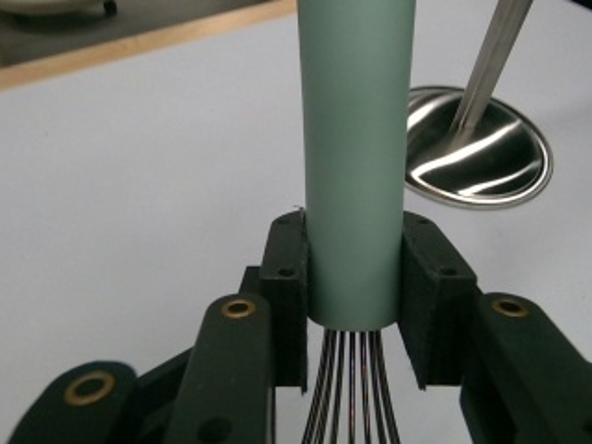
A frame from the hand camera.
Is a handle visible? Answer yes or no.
Yes.
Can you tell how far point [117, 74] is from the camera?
Estimated at 378 millimetres.
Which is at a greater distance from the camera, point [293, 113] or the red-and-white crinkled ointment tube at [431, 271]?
I don't see any red-and-white crinkled ointment tube in this image.
